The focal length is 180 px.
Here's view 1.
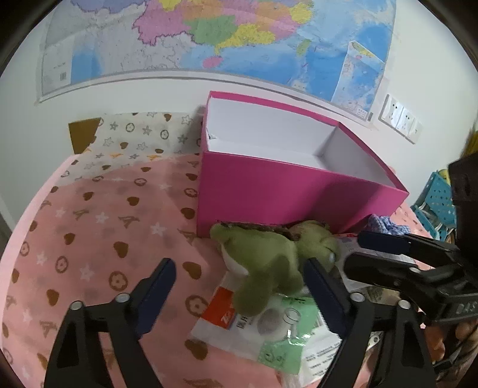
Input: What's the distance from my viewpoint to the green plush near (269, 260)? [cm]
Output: 12.3 cm
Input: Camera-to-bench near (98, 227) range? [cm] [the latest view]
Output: 16.6 cm
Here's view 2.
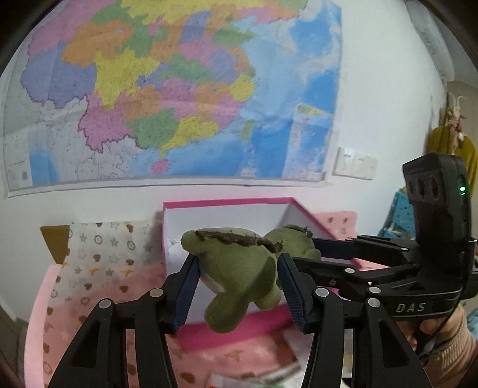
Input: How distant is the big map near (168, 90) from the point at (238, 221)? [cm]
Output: 30.2 cm
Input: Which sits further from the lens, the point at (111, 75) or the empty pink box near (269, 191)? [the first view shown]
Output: The point at (111, 75)
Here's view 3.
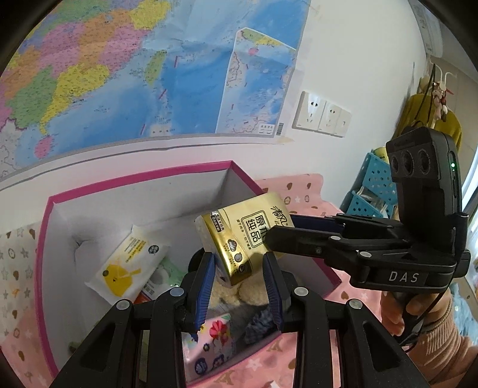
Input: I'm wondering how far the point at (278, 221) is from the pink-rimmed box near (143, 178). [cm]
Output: 18.4 cm
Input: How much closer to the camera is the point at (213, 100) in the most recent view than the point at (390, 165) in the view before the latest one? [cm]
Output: 33.1 cm
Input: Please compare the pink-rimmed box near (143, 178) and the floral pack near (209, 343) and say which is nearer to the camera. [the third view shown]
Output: The floral pack
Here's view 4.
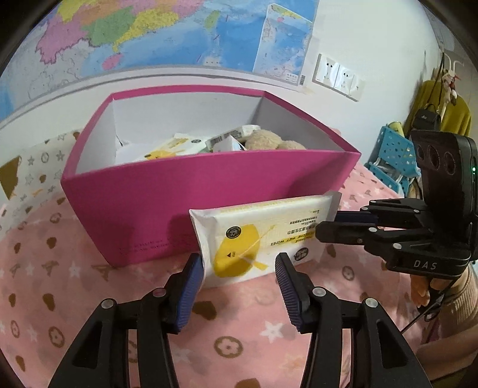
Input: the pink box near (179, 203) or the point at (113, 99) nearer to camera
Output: The pink box near (179, 203)
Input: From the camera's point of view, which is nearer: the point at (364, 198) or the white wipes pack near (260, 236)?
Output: The white wipes pack near (260, 236)
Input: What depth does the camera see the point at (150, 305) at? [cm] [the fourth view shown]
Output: 6.1 cm
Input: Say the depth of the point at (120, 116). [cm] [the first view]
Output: 28.1 cm
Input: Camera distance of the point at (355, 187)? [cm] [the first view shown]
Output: 16.0 cm
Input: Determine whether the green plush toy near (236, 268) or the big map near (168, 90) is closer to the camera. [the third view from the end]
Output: The green plush toy
